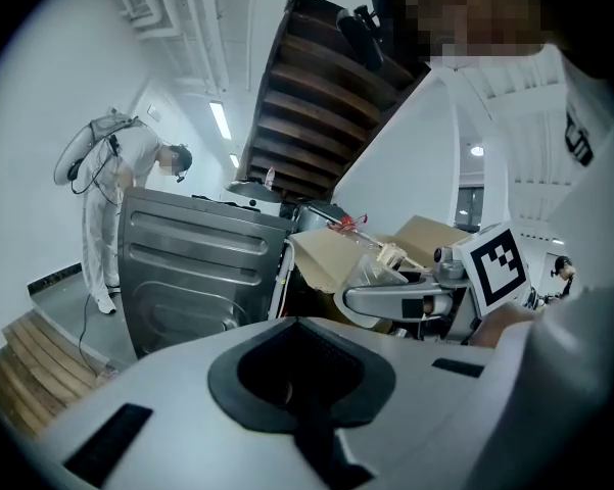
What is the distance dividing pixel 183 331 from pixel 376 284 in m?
0.578

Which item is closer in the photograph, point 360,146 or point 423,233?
point 423,233

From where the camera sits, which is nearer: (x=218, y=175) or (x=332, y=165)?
(x=332, y=165)

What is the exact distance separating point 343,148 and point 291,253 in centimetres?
177.9

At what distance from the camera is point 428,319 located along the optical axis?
12.0 centimetres

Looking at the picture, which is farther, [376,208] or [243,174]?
[243,174]

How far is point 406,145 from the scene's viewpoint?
3.889ft

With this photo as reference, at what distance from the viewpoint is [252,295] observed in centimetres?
42.7

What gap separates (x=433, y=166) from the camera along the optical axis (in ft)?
3.015

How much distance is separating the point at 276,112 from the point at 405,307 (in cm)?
193.5

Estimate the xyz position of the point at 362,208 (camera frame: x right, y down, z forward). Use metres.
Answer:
(0.658, -0.429, 1.750)

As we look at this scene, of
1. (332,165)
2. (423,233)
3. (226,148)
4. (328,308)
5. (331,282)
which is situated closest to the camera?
(331,282)

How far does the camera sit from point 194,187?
9.451ft

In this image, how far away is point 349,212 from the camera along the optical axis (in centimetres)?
199.2

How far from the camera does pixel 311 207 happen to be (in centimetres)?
102.2

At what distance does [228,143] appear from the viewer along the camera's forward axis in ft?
11.393

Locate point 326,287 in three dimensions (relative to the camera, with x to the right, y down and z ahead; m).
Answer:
(0.046, 0.099, 0.352)

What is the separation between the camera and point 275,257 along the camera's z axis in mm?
426

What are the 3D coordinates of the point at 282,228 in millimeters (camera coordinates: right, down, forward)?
(-67, -46, 416)

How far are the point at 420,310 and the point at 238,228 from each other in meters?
0.401

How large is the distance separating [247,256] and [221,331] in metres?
0.271

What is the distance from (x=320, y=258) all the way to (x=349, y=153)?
5.891 feet

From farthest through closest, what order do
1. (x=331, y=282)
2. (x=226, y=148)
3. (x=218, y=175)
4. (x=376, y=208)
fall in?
1. (x=218, y=175)
2. (x=226, y=148)
3. (x=376, y=208)
4. (x=331, y=282)
